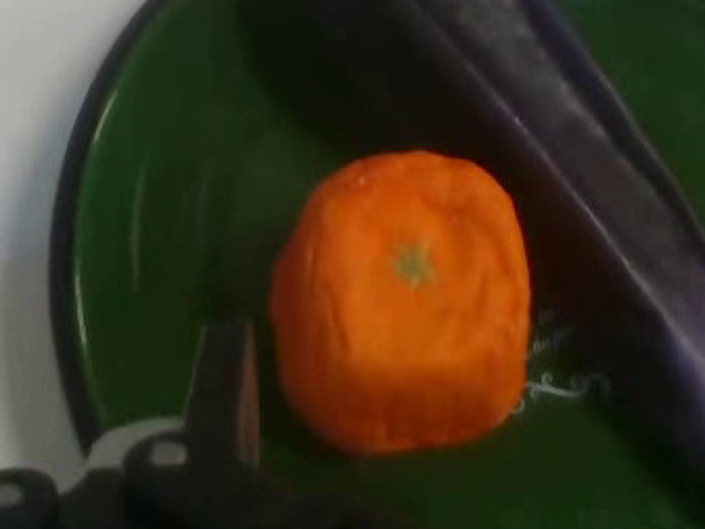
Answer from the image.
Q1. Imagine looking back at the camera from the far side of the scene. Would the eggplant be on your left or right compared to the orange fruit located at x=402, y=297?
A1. left

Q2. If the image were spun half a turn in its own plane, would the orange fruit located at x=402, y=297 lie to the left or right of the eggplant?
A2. right

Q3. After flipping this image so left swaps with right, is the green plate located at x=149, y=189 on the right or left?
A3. right

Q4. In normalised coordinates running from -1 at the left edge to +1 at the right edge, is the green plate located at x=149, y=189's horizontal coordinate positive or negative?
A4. negative

